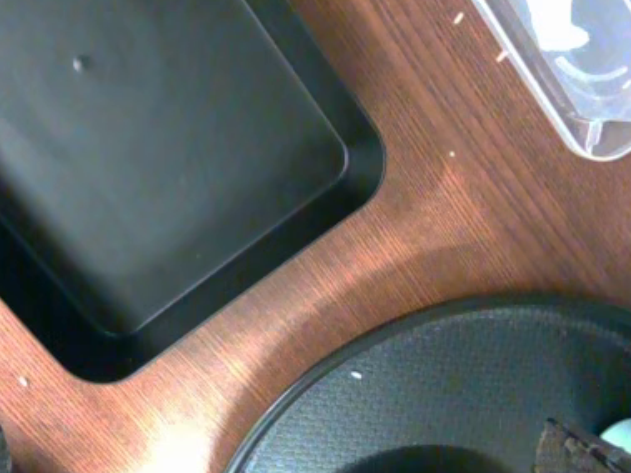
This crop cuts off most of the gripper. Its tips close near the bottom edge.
In this image, the black tray seen at (415, 415) sits on the gripper's right.
The gripper's remaining advance to be level with the black tray seen at (415, 415) is 7 inches.
